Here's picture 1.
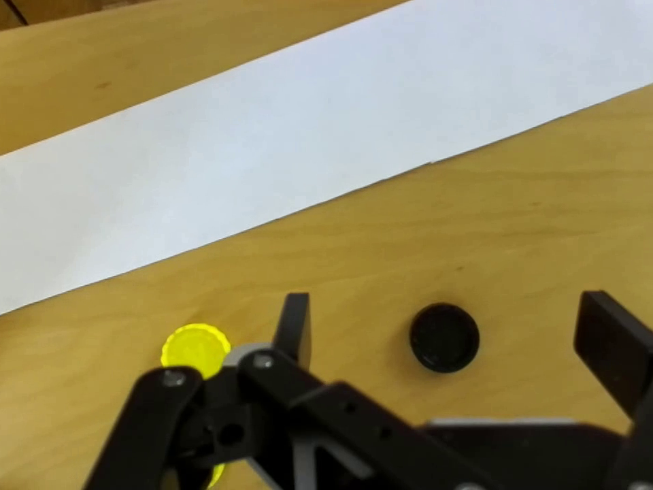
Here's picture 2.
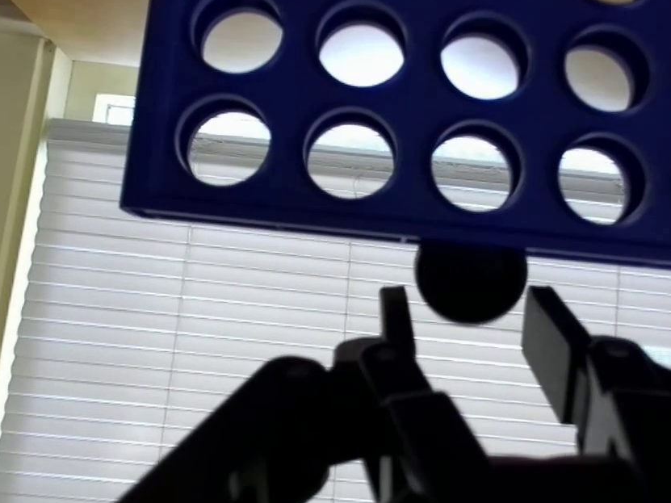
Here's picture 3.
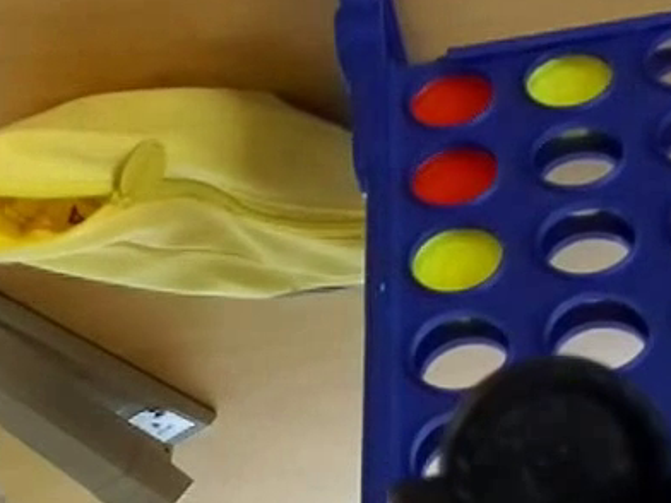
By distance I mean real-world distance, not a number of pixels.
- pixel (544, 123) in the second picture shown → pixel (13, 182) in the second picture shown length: 0.685 m.
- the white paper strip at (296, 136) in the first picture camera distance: 0.236 m.
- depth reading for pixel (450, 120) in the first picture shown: 0.229 m.
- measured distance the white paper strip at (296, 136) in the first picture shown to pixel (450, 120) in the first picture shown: 0.072 m.
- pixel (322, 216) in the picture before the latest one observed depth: 0.158 m.
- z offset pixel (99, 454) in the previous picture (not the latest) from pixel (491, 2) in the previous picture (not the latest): 0.509 m.
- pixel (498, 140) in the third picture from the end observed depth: 0.227 m.
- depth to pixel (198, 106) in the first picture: 0.241 m.
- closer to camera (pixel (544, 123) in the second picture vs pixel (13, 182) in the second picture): Pixel (544, 123) in the second picture.
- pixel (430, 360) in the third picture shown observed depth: 0.327 m.
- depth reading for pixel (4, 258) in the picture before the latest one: 0.684 m.
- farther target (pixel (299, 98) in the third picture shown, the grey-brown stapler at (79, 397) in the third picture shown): The grey-brown stapler at (79, 397) in the third picture shown.
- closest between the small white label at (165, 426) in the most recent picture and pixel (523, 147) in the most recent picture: Pixel (523, 147) in the most recent picture.
